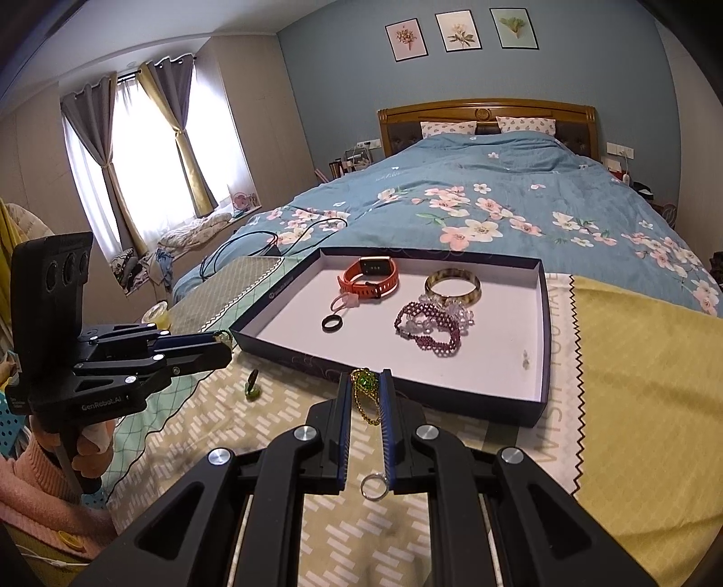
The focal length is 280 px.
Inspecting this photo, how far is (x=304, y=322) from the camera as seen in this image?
0.31m

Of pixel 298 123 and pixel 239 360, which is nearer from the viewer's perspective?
pixel 239 360

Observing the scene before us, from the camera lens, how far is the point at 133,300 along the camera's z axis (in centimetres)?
149.7

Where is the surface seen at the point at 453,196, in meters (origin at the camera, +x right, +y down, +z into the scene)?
(0.256, -0.331, 0.714)

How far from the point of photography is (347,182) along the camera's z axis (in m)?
1.28

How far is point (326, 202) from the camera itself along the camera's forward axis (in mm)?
1145

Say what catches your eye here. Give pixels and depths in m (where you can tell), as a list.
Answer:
- silver ring (374, 486)
- gold chain (367, 406)
- small earring (525, 356): 0.203 m

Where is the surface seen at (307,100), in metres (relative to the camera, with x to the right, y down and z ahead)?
(-0.579, -2.207, 2.212)

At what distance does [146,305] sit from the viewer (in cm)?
158.6

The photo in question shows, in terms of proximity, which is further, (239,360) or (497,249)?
(497,249)

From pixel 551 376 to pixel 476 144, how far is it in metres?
1.83

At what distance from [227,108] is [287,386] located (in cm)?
265.3

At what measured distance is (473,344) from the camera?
228 millimetres

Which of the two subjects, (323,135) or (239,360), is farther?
(323,135)

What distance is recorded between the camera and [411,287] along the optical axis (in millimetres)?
315

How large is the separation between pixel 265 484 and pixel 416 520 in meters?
0.12

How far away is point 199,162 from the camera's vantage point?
196.6cm

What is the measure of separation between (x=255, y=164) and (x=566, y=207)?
2441 millimetres
